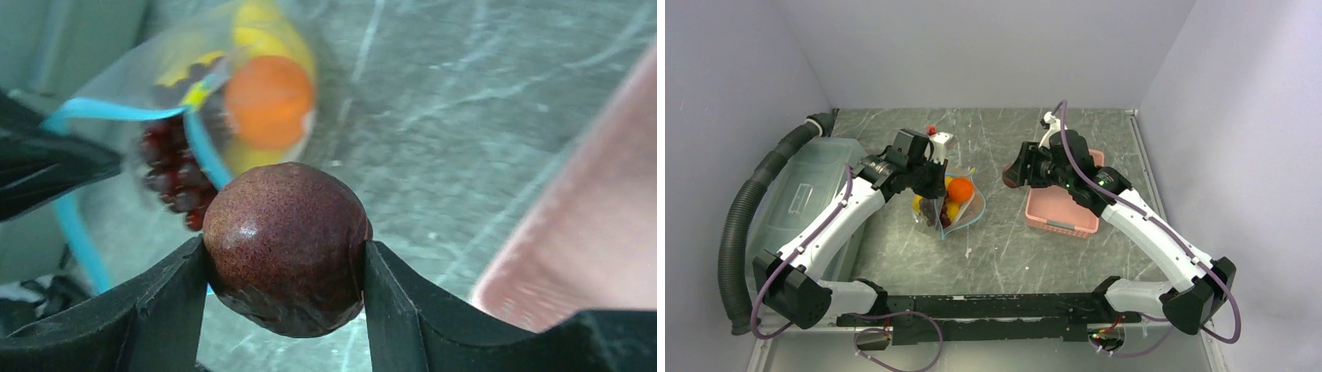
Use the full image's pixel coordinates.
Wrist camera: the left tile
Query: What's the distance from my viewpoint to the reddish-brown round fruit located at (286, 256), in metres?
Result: About 0.129 m.
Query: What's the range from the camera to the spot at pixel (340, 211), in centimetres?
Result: About 13.9 cm.
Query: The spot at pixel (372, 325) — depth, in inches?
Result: About 4.9 in.
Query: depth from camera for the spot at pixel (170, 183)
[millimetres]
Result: About 355 mm.
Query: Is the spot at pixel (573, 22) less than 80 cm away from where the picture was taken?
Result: Yes.
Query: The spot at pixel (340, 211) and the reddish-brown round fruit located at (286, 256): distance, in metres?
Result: About 0.023 m.
